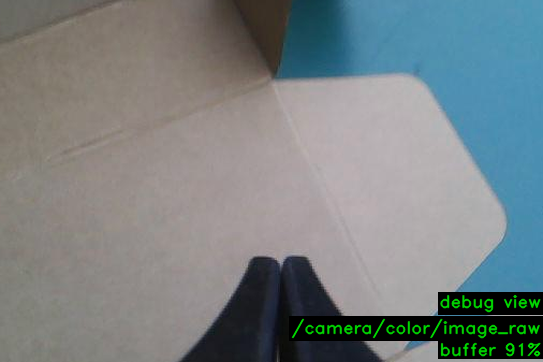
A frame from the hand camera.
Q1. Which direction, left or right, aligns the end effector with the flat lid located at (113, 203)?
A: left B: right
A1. A: left

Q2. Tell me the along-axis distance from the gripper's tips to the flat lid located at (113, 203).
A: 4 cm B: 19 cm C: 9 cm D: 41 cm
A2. B: 19 cm

